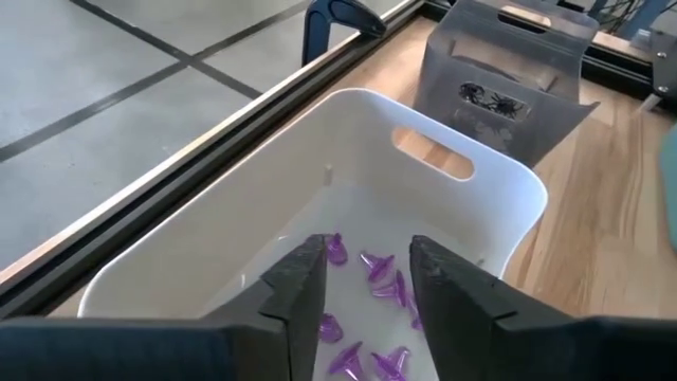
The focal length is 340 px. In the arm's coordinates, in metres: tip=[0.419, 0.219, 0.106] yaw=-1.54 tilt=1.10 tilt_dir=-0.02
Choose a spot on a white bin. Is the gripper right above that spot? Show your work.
White bin: at (364, 133)
Where the gripper would land: (340, 358)
Gap right in the image ~ 0.011 m
Gap up in the image ~ 0.131 m
Image right, in the arm's axes = (cos(yaw), sin(yaw)) = (cos(-1.54), sin(-1.54)) = (0.031, -1.000)
Image up, in the arm's axes = (-sin(yaw), cos(yaw)) = (1.000, 0.031)
Move = gap right * image right + gap up * image up = 0.011 * (0.031, -1.000) + 0.131 * (1.000, 0.031) = (0.131, -0.007) m
New position = tip + move = (0.419, 0.219) + (0.131, -0.007) = (0.550, 0.212) m
Length of the move = sqrt(0.131**2 + (-0.007)**2) = 0.131 m
Lined up (within 0.02 m)? 0.131 >= 0.02, so no
